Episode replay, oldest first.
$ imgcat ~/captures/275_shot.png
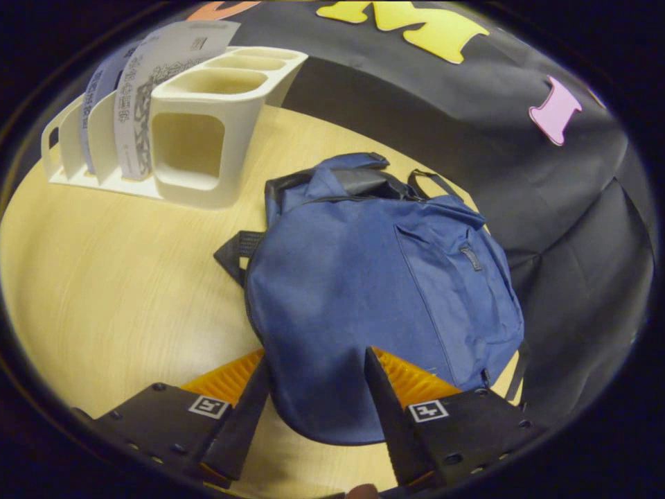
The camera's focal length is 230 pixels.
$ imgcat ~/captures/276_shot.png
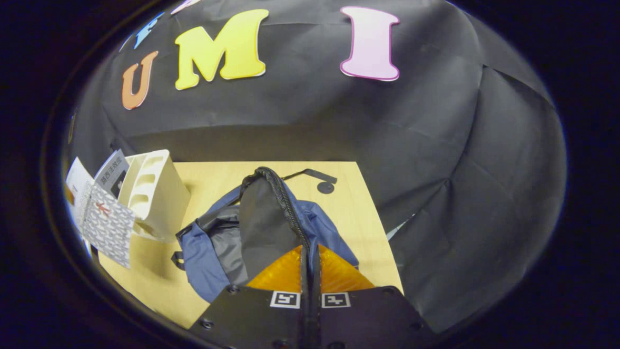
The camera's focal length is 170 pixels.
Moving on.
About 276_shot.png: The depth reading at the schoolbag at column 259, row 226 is 178 mm.
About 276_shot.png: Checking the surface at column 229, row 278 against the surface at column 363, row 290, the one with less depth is the surface at column 363, row 290.
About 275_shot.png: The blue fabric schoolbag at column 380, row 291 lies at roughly 198 mm from the camera.
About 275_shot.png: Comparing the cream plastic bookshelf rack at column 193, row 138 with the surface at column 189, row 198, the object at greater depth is the surface at column 189, row 198.
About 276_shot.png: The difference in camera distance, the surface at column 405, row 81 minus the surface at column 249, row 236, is 207 mm.
